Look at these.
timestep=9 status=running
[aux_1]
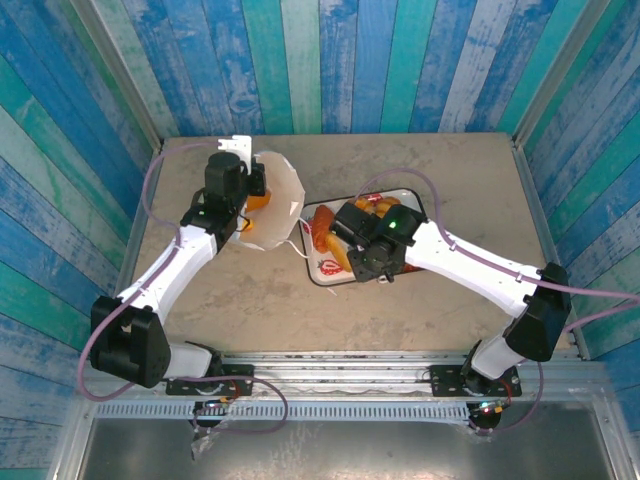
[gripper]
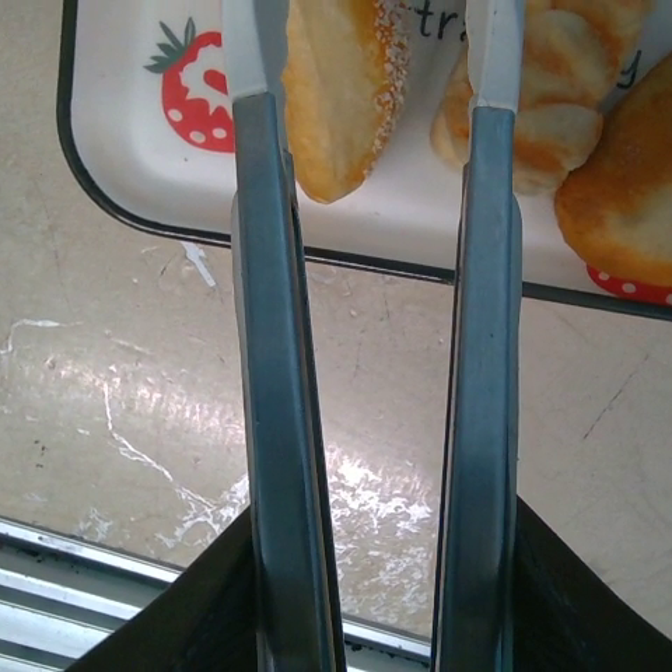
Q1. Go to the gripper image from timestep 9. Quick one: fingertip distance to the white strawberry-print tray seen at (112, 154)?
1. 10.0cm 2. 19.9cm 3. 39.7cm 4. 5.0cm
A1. 2

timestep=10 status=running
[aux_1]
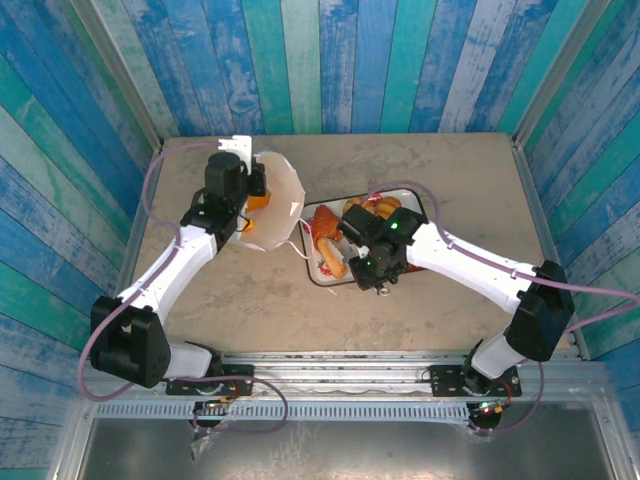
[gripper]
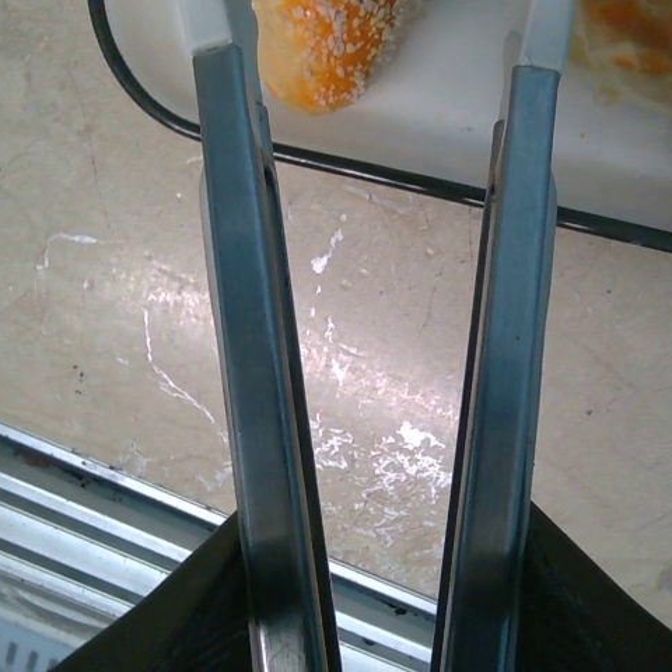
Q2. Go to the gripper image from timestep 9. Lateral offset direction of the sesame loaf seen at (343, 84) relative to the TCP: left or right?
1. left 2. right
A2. 1

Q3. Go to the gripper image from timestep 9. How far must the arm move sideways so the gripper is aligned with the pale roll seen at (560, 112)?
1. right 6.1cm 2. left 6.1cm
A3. 1

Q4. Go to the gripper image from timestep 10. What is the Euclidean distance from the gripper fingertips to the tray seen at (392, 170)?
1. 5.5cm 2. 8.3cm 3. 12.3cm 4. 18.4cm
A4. 3

